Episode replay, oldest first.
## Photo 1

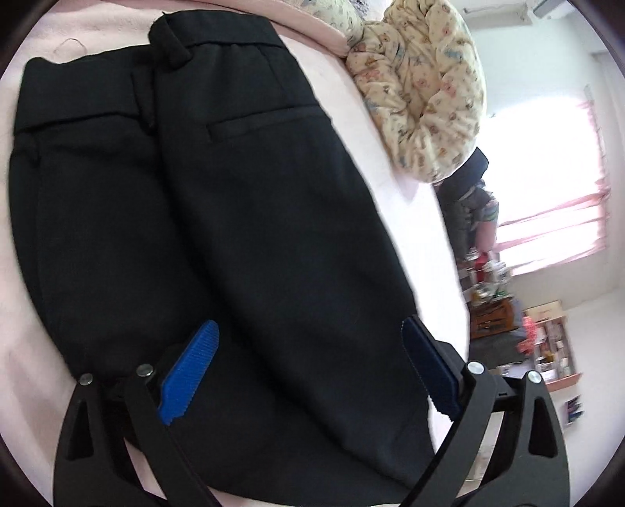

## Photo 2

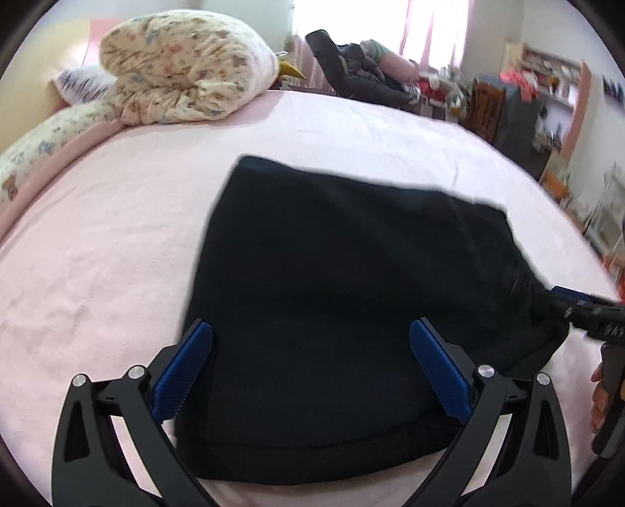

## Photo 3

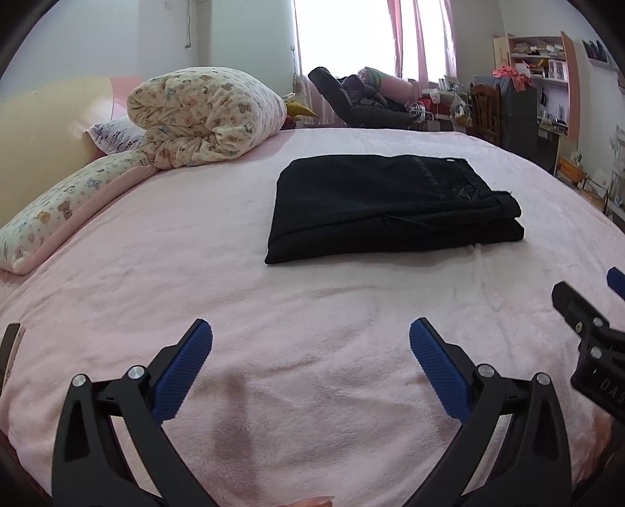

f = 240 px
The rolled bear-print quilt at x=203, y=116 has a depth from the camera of 0.573 meters.
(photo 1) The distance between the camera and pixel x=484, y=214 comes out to 1.341 meters.
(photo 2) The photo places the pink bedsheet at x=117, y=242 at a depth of 0.183 meters.
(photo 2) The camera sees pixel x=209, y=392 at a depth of 0.099 meters.
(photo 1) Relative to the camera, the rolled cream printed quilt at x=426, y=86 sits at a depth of 0.406 meters.
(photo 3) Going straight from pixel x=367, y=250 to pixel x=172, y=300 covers 0.188 meters.
